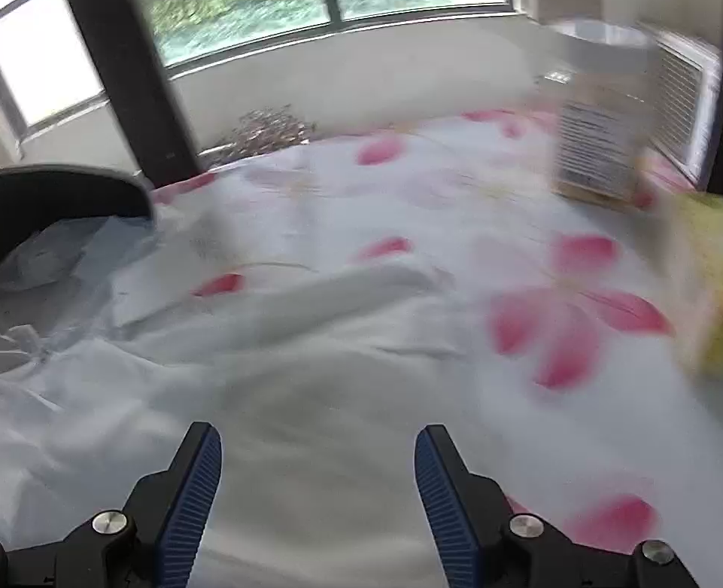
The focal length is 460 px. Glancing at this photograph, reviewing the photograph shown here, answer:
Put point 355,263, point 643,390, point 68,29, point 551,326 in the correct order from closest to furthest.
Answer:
point 643,390 → point 551,326 → point 355,263 → point 68,29

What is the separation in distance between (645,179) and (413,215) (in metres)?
0.181

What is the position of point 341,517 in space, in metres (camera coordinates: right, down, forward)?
(-0.007, 0.091, 0.176)

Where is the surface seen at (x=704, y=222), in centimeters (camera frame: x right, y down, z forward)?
(17.2, -3.8, 18.5)

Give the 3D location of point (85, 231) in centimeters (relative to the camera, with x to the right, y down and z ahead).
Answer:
(-23.3, -5.7, 34.6)

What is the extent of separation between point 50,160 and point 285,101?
42.27 inches

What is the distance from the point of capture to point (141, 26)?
379 millimetres

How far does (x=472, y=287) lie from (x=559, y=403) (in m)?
0.083

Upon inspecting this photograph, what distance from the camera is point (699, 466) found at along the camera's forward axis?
6.09 inches

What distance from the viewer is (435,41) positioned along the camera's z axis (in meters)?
1.608

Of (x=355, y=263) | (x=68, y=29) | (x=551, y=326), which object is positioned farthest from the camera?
(x=68, y=29)

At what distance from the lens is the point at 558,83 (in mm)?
241

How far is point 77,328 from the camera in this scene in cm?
29.1

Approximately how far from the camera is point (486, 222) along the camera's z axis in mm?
290

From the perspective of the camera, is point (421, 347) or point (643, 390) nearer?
point (643, 390)

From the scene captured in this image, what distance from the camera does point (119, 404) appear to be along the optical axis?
0.238m

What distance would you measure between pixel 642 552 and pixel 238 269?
0.935 feet

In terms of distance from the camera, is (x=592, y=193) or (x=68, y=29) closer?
(x=592, y=193)

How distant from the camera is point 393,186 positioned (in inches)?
13.35

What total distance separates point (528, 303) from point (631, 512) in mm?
120

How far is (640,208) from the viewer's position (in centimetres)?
27.4

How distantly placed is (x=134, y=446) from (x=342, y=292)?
0.471ft

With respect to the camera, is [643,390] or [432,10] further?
[432,10]
